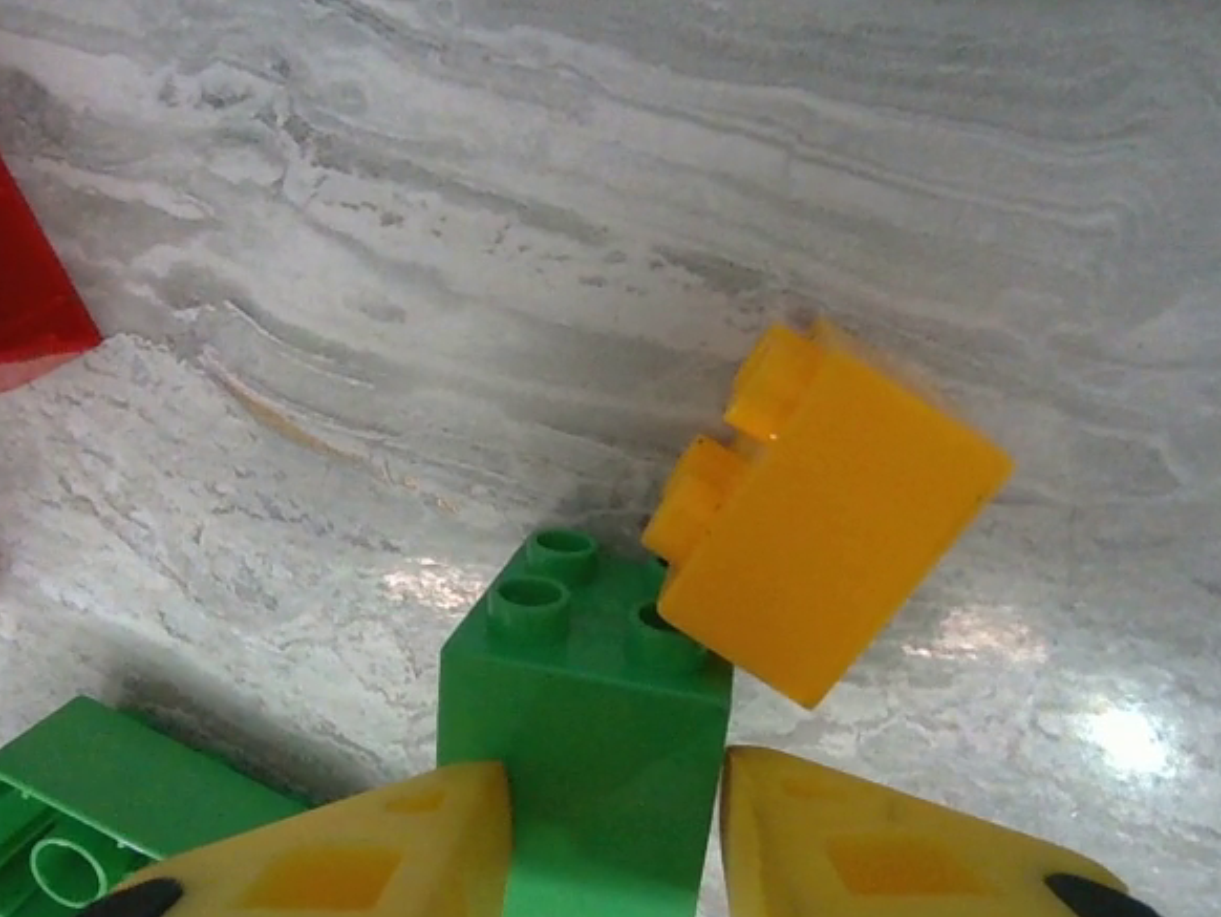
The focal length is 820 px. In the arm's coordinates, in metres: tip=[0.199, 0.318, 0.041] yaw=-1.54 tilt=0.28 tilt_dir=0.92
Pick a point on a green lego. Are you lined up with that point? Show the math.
Green lego: at (569, 685)
Where the gripper would land: (616, 791)
Error right in the picture ≈ -0.004 m
Error up in the picture ≈ 0.015 m
Picture right, in the arm's axes = (cos(yaw), sin(yaw)) = (cos(-1.54), sin(-1.54)) = (0.031, -1.000)
Picture up, in the arm's axes = (-sin(yaw), cos(yaw)) = (1.000, 0.031)
Move = error right · picture right + error up · picture up = -0.004 · (0.031, -1.000) + 0.015 · (1.000, 0.031) = (0.015, 0.004) m
Target = tip + move = (0.199, 0.318) + (0.015, 0.004) = (0.214, 0.322) m
Distance to move = √(0.015² + 0.004²) = 0.016 m
Lined up (within 0.02 m)? 0.016 < 0.02, so yes
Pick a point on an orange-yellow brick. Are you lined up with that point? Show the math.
Orange-yellow brick: at (798, 534)
Where the gripper would land: (616, 791)
Error right in the picture ≈ 0.019 m
Error up in the picture ≈ 0.033 m
Picture right, in the arm's axes = (cos(yaw), sin(yaw)) = (cos(-1.54), sin(-1.54)) = (0.031, -1.000)
Picture up, in the arm's axes = (-sin(yaw), cos(yaw)) = (1.000, 0.031)
Move = error right · picture right + error up · picture up = 0.019 · (0.031, -1.000) + 0.033 · (1.000, 0.031) = (0.034, -0.018) m
Target = tip + move = (0.199, 0.318) + (0.034, -0.018) = (0.233, 0.300) m
Distance to move = √(0.034² + (-0.018)²) = 0.038 m
Lined up (within 0.02 m)? 0.038 ≥ 0.02, so no
